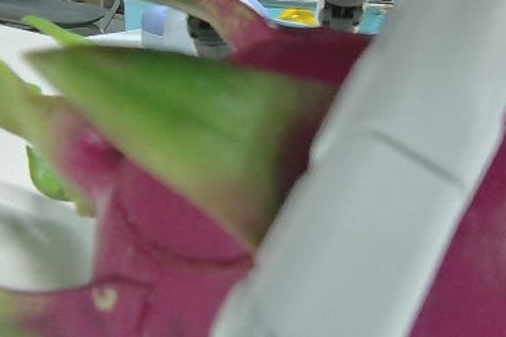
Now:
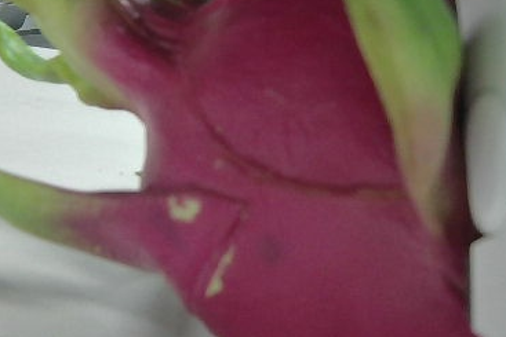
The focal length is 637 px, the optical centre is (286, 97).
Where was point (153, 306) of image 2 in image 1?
out of view
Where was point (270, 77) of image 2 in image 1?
hidden
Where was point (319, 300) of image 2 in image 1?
out of view
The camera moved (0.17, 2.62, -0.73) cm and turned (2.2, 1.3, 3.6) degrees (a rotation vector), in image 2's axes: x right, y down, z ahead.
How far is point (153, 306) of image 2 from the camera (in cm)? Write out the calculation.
Match in image 1: out of view, so can't triangulate
Estimated depth: about 16.8 cm
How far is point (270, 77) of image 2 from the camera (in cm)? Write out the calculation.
Match in image 1: hidden, so can't triangulate
Estimated depth: about 9.3 cm
